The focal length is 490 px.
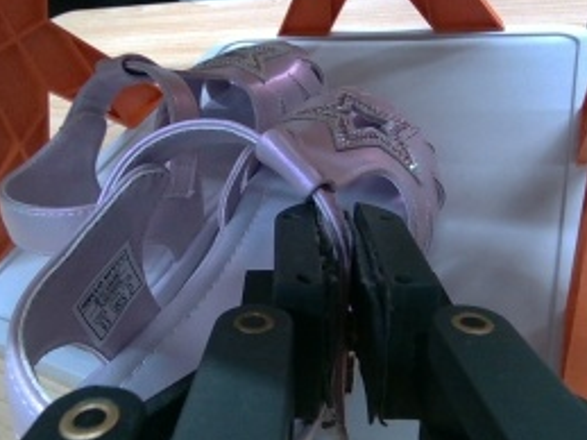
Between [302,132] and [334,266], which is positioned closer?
[334,266]

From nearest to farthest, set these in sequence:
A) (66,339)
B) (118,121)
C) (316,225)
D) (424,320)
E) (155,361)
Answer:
(424,320) < (316,225) < (66,339) < (155,361) < (118,121)

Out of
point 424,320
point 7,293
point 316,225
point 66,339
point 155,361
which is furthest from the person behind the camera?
point 7,293

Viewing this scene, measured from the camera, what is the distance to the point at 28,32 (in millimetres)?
225

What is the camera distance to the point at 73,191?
0.626 ft

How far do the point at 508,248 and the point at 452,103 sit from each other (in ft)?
0.31

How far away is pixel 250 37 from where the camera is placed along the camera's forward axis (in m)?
0.38

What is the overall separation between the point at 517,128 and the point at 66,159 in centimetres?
18.8

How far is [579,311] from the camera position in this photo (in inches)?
4.59

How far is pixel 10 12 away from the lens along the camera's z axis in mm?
216

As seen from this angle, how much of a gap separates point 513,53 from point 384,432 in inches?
8.26

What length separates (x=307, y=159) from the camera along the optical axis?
11.0 cm

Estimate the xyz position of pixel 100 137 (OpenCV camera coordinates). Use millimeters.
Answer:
(-77, -33, 196)

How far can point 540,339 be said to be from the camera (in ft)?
0.47

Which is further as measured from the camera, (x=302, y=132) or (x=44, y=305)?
(x=302, y=132)

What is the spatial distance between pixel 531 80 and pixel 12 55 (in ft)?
0.79

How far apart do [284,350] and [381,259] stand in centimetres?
2.6

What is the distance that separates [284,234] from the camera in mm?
93

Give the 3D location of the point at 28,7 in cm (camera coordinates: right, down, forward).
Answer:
(-12.2, -9.7, 22.3)

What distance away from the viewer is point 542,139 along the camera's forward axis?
0.20 m

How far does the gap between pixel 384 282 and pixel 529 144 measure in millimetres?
157

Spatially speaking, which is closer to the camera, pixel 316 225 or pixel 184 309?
pixel 316 225

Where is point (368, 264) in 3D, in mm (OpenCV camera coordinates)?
(13, 8, 88)
